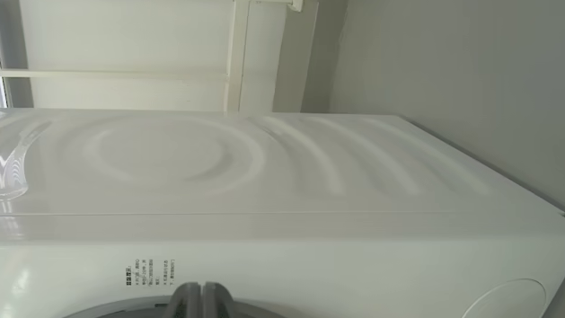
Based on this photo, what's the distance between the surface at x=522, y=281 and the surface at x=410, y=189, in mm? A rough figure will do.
Around 153 millimeters.

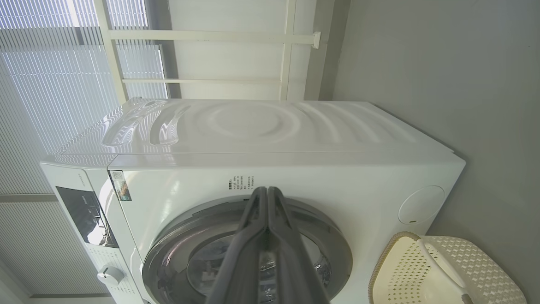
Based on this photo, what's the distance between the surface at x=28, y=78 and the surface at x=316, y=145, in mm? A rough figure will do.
Around 1506 millimeters.

